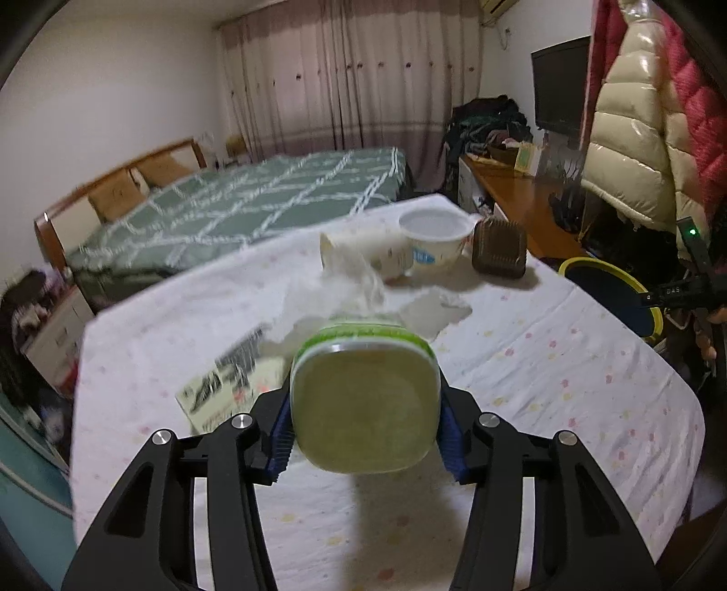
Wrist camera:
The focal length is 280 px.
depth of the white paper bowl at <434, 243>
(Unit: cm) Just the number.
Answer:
28.7
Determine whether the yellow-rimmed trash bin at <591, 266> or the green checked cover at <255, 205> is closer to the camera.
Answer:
yellow-rimmed trash bin
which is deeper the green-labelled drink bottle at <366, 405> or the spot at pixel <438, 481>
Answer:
spot at pixel <438, 481>
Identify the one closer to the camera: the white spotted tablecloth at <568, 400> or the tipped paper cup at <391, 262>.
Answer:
white spotted tablecloth
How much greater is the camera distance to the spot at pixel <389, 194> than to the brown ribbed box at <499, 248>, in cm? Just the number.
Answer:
77.2
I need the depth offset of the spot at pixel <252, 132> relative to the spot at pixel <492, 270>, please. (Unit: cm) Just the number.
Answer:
234.4
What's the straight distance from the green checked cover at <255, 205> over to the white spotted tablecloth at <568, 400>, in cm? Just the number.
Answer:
131.8
